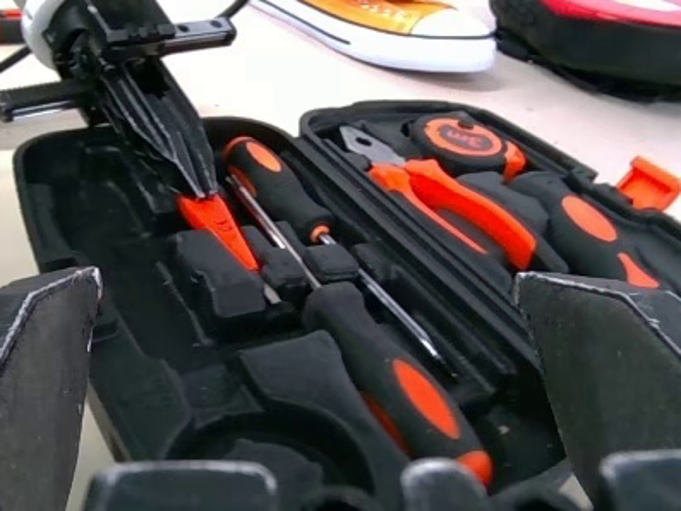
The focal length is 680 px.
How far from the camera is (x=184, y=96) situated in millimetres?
300

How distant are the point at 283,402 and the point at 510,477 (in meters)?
0.074

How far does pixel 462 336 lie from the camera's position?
0.252 m

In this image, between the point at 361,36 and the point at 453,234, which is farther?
the point at 361,36

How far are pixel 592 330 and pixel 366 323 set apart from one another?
156mm

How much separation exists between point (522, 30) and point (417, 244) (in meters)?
0.400

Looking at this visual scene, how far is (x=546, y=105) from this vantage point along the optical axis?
59.2cm

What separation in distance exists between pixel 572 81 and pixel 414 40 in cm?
18.0

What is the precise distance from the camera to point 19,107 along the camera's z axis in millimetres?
271

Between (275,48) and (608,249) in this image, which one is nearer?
(608,249)

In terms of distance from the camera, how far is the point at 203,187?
284 mm

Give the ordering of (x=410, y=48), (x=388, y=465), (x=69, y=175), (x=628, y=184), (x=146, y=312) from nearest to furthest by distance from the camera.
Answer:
(x=388, y=465), (x=146, y=312), (x=69, y=175), (x=628, y=184), (x=410, y=48)

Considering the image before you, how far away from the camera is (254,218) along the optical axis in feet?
0.963

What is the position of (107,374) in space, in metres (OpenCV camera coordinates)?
(-0.071, 0.036, 0.200)

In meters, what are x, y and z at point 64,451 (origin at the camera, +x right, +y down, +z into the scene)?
(-0.034, 0.024, 0.079)

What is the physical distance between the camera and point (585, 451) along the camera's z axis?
3.47 inches

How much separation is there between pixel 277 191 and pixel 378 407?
0.127 m

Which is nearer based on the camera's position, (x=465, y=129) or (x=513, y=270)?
(x=513, y=270)

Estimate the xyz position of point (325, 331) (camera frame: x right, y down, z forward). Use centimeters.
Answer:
(-0.5, 2.6, 23.2)

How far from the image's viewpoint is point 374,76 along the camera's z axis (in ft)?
1.827

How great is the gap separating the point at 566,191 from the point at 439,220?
3.64 inches

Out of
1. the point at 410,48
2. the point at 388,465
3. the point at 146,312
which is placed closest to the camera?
the point at 388,465

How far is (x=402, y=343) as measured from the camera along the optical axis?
0.817 ft
